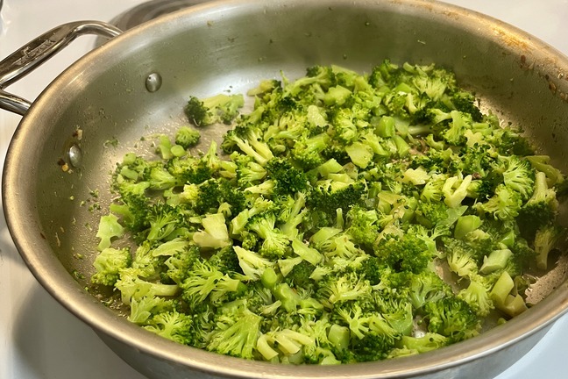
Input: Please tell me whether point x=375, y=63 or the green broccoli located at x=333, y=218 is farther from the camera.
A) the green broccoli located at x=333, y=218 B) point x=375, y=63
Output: B
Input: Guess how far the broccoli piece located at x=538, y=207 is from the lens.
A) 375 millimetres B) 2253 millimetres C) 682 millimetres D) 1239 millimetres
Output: A
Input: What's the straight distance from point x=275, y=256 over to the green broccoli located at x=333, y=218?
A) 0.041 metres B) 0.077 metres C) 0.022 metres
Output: A
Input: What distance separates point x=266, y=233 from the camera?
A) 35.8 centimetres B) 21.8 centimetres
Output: A
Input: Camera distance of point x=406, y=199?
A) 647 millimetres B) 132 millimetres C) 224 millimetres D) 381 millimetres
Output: D
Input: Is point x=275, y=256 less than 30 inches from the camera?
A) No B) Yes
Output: B
